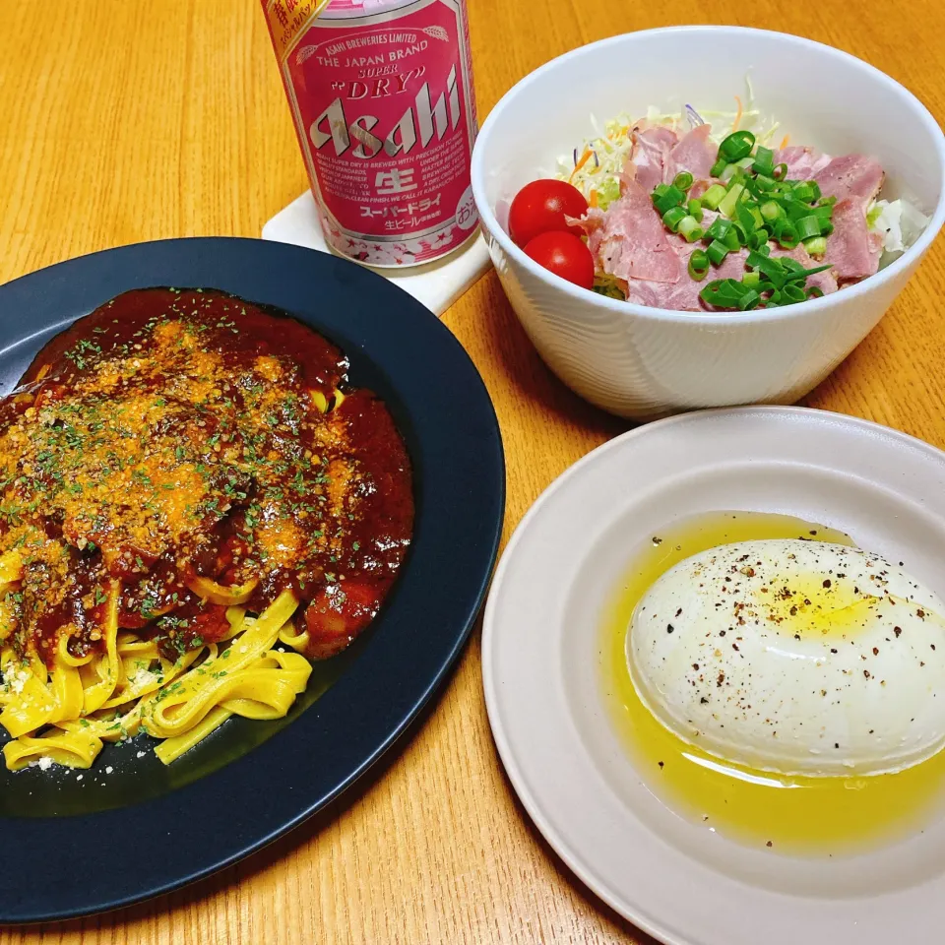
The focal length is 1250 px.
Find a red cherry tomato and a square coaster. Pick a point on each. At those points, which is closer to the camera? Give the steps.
Red cherry tomato: pixel (544, 210), depth ≈ 45.1 cm
Square coaster: pixel (410, 280), depth ≈ 50.2 cm
Comparison: 45.1 < 50.2
Closer to the camera: red cherry tomato
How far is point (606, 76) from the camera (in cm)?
47.4
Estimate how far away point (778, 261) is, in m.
0.42
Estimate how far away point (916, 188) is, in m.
0.43
